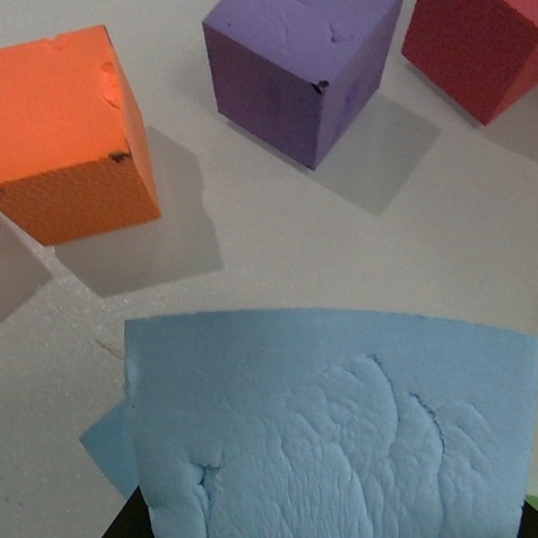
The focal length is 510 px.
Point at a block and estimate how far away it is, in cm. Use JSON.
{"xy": [57, 136], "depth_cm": 18.5}
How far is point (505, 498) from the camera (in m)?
0.068
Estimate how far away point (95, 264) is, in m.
0.240
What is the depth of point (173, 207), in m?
0.245
